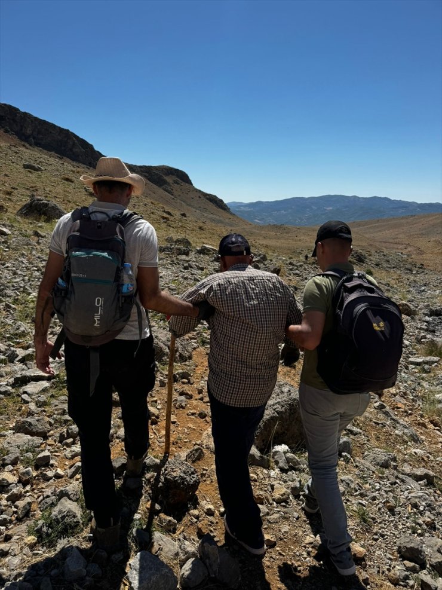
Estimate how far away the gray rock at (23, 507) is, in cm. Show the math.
Edge pixels: (26, 497), (21, 520)
Real size ≈ 19.2 cm
Apparent size = √((26 − 21)² + (520 − 497)²) = 24 px
Focal length ≈ 370 px
Distance from the camera = focal length × real size / apparent size = 370 × 19.2 / 24 = 296.0 cm
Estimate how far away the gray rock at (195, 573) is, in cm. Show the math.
Edge pixels: (193, 558), (193, 589)
Real size ≈ 22.3 cm
Apparent size = 589 − 558 = 31 px
Distance from the camera = focal length × real size / apparent size = 370 × 22.3 / 31 = 266.2 cm
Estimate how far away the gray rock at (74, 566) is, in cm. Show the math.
Edge pixels: (74, 547), (74, 581)
Real size ≈ 23.3 cm
Apparent size = 581 − 547 = 34 px
Distance from the camera = focal length × real size / apparent size = 370 × 23.3 / 34 = 253.6 cm
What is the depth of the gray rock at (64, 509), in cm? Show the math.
Edge pixels: (51, 512), (81, 512)
Real size ≈ 23.7 cm
Apparent size = 81 − 51 = 30 px
Distance from the camera = focal length × real size / apparent size = 370 × 23.7 / 30 = 292.3 cm
